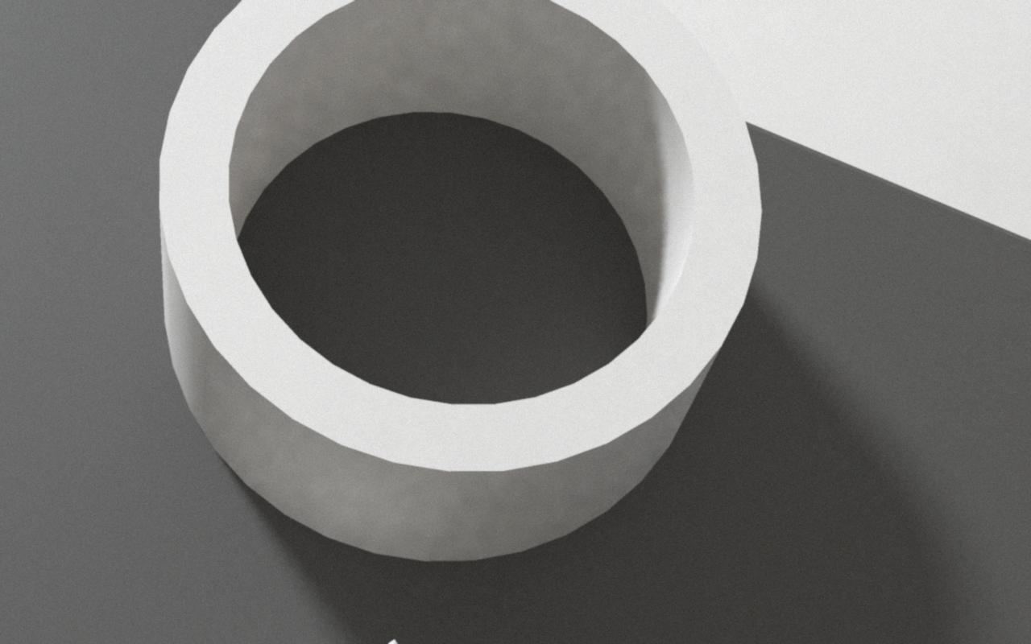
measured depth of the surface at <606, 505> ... 42.6 cm.
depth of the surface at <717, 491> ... 43.4 cm.
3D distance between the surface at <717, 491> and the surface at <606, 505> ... 2.1 cm.
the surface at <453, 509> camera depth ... 39.6 cm.
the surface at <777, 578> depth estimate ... 42.9 cm.
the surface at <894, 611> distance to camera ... 42.9 cm.
